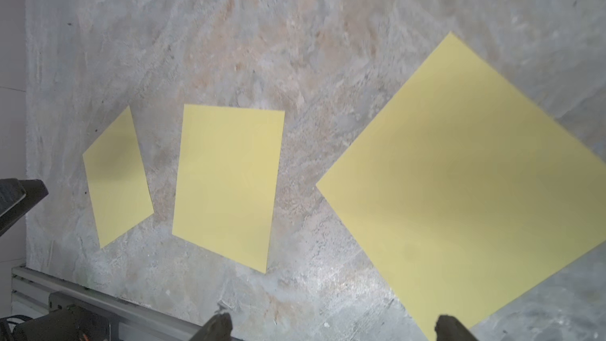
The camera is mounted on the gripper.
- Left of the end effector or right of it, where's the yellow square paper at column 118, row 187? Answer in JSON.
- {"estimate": "left"}
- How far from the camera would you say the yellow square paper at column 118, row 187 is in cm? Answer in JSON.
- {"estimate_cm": 37}
